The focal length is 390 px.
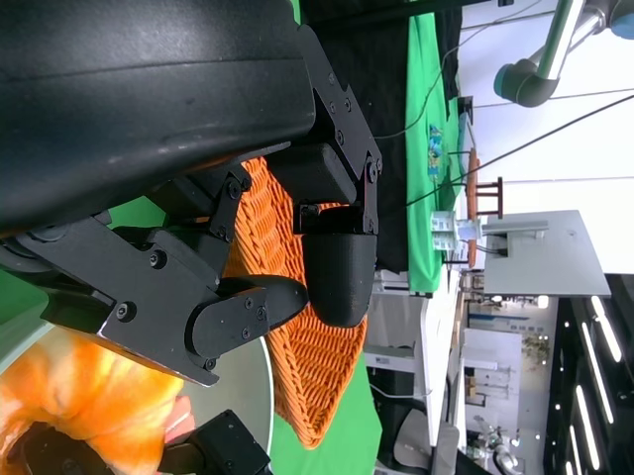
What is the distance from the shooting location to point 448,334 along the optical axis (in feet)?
5.18

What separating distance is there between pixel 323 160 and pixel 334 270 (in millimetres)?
39

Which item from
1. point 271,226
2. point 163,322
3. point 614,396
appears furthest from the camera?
point 614,396

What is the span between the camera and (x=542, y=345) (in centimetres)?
526.5

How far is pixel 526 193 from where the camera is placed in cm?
196.8

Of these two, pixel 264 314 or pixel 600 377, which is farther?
pixel 600 377

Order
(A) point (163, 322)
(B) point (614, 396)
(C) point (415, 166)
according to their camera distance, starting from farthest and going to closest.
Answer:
(B) point (614, 396) > (C) point (415, 166) > (A) point (163, 322)

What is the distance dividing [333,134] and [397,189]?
0.82m

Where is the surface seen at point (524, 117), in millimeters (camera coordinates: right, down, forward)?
(914, -550, 1745)

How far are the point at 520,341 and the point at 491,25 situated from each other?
193.92 inches

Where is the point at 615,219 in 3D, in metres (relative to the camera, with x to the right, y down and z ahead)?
(1.459, -0.096, 1.910)

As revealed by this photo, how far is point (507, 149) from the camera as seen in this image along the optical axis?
6.114 ft

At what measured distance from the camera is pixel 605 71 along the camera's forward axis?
152.1cm

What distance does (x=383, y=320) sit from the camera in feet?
9.61

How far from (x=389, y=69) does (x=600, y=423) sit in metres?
5.96

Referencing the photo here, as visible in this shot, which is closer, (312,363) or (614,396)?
(312,363)

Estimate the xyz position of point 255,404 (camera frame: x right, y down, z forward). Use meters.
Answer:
(-0.046, 0.113, 0.263)

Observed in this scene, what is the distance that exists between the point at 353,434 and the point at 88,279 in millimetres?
706

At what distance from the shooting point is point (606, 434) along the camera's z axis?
4.84 metres

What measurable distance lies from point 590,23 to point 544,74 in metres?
0.29

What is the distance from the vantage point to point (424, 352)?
1.17 m

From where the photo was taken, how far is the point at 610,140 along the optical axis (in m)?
1.67

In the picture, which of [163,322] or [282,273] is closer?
[163,322]
